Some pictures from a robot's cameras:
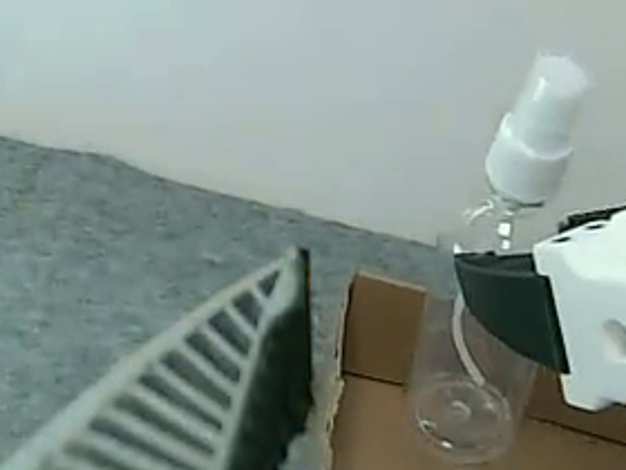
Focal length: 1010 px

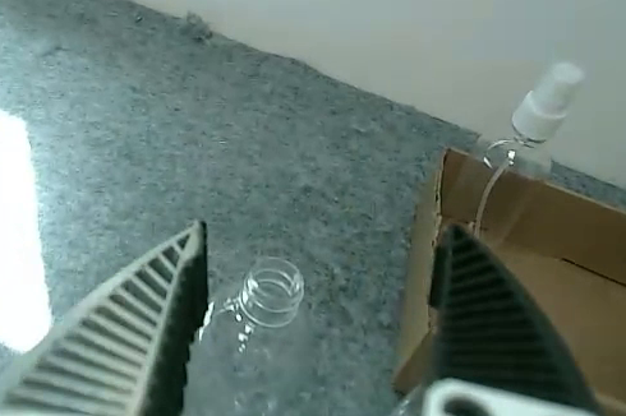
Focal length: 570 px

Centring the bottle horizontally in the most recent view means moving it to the left.
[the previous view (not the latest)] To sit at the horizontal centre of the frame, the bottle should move left.
